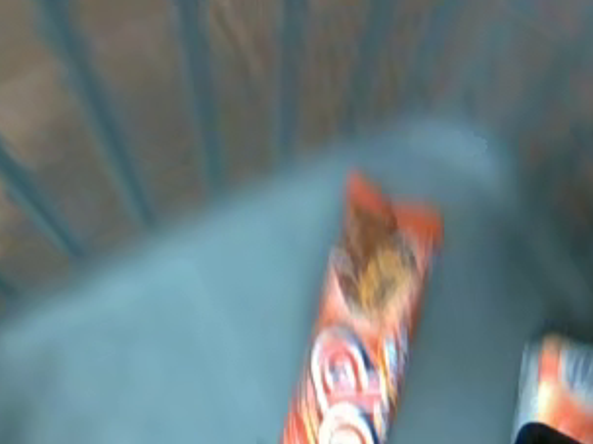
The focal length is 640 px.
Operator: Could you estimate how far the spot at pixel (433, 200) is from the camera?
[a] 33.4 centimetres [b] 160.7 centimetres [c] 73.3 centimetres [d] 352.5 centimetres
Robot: a
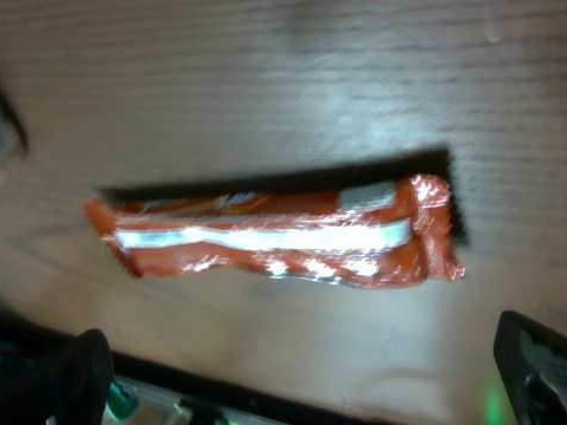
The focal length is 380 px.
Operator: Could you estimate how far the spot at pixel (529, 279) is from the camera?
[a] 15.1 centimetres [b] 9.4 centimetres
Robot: a
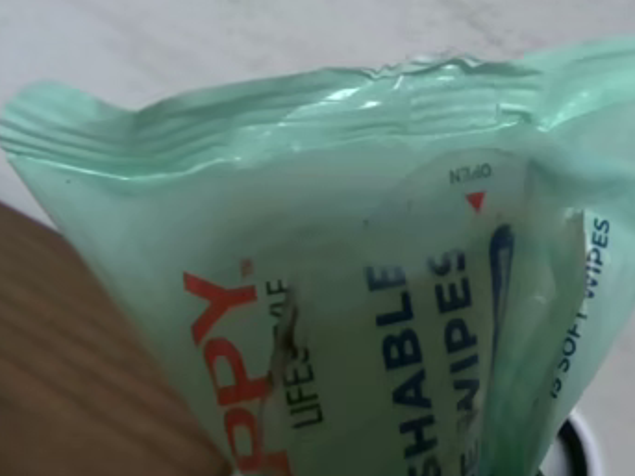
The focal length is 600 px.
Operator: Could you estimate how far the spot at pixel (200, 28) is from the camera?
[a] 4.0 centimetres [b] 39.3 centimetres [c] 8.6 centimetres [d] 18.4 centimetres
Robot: d
